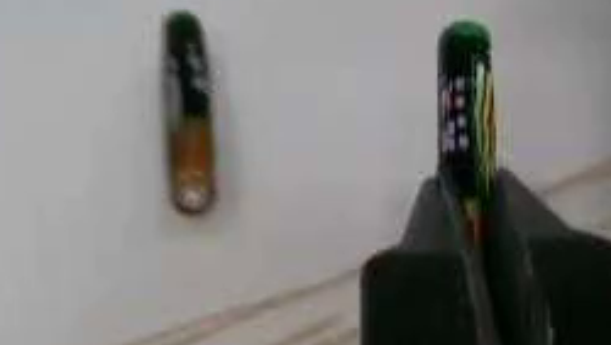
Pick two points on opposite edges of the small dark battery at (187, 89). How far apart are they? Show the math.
Actual size ≈ 4.1 cm
Edges: (184, 13), (192, 213)
Apparent size = √((192 − 184)² + (213 − 13)²) = 200 px
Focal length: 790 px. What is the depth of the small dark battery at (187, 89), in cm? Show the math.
Distance from the camera = focal length × actual size / apparent size = 790 × 4.1 / 200 = 16.2 cm
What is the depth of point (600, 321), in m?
0.103
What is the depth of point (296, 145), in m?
0.167
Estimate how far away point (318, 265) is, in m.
0.151
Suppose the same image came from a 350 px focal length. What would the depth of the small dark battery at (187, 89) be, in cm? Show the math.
Distance from the camera = focal length × actual size / apparent size = 350 × 4.1 / 200 = 7.2 cm
